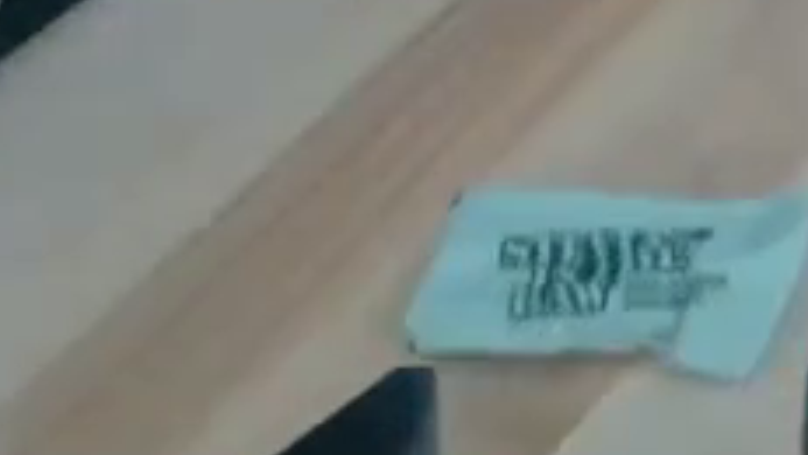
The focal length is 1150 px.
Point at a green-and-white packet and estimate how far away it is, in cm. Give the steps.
Location: (571, 274)
Edge pixels: (426, 278), (793, 289)
Apparent size = √((793 − 426)² + (289 − 278)²) = 367 px
Physical size ≈ 5.7 cm
Depth = focal length × physical size ÷ apparent size = 1150 × 5.7 ÷ 367 = 17.9 cm
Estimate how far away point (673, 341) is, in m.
0.170
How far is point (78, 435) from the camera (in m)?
0.174
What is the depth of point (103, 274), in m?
0.191
